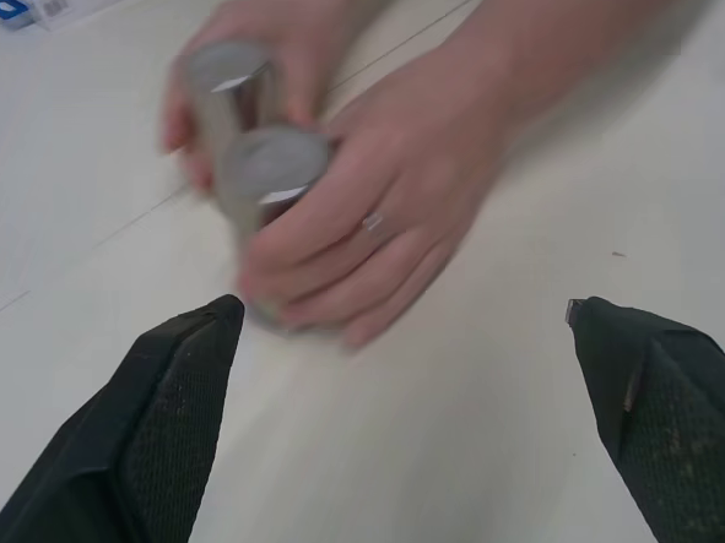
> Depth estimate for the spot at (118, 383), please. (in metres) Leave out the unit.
0.067
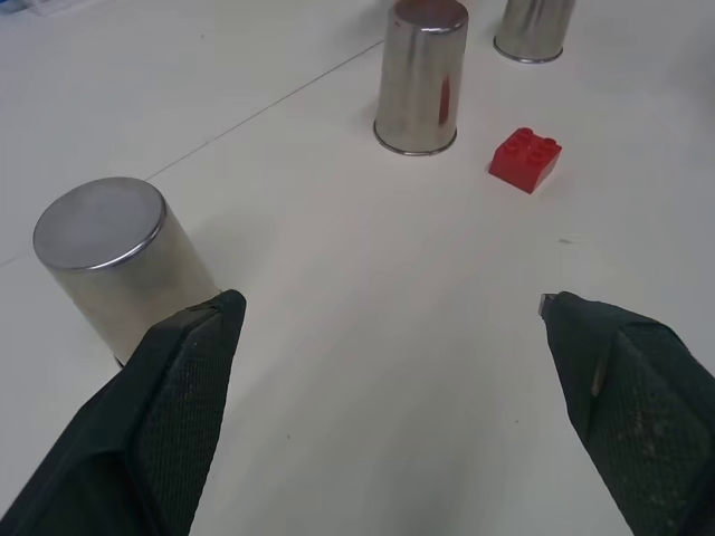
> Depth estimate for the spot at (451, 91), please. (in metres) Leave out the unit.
0.279
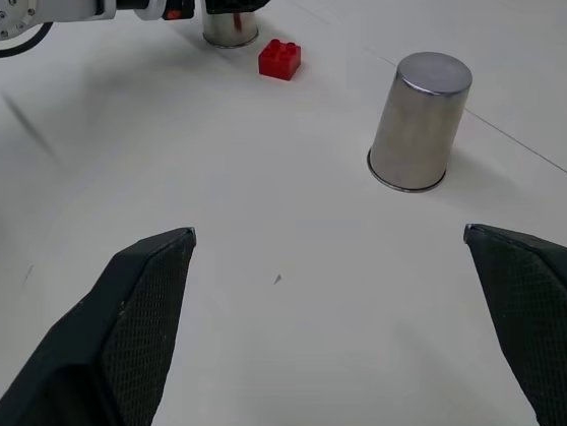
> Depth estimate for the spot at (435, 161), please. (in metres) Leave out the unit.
0.279
